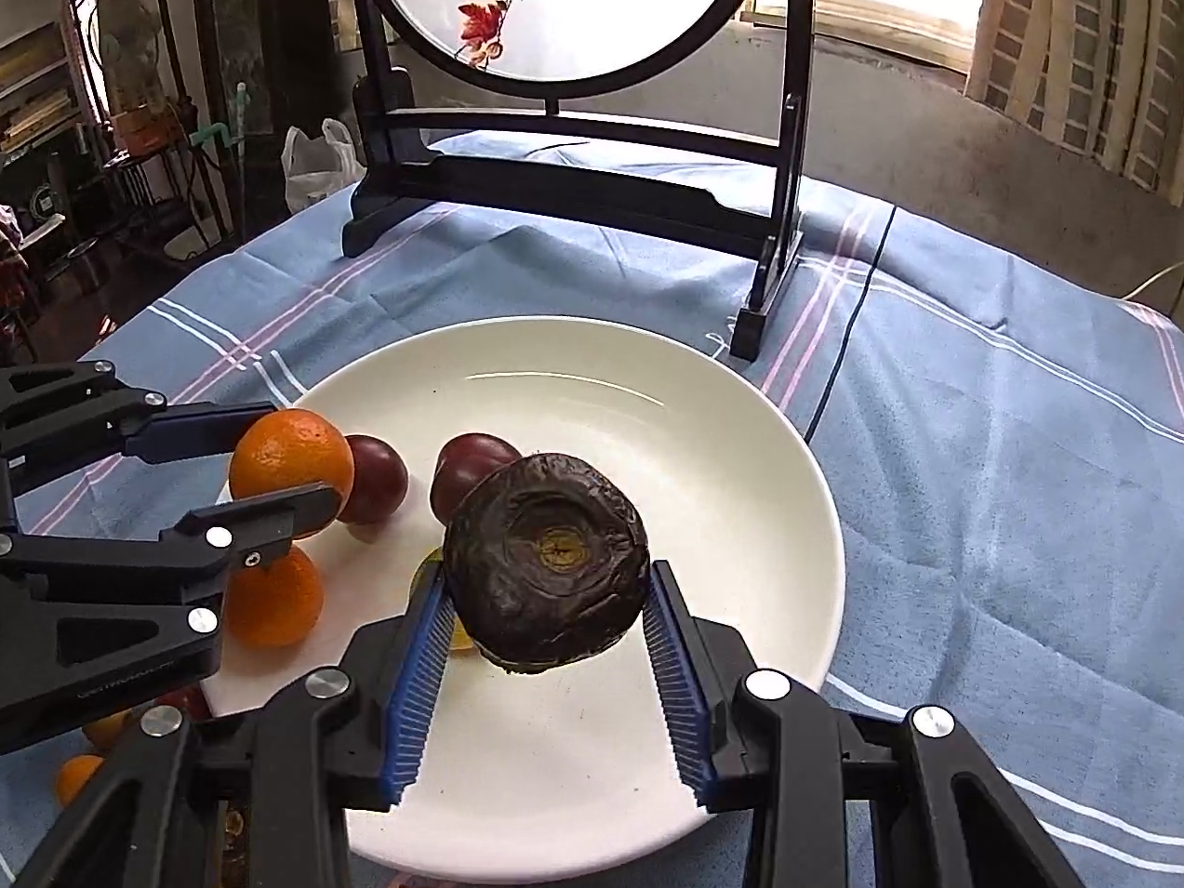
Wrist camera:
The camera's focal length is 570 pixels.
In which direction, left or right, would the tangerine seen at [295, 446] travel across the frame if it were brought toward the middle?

Right.

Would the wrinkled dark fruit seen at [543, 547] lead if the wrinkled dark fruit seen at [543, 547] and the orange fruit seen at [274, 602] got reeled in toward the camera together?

Yes.

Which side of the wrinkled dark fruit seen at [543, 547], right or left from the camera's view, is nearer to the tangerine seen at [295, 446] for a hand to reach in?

Left.

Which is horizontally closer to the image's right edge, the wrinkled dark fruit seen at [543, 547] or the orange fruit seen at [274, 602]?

The wrinkled dark fruit.

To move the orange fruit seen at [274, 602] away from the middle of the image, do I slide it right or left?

Left.

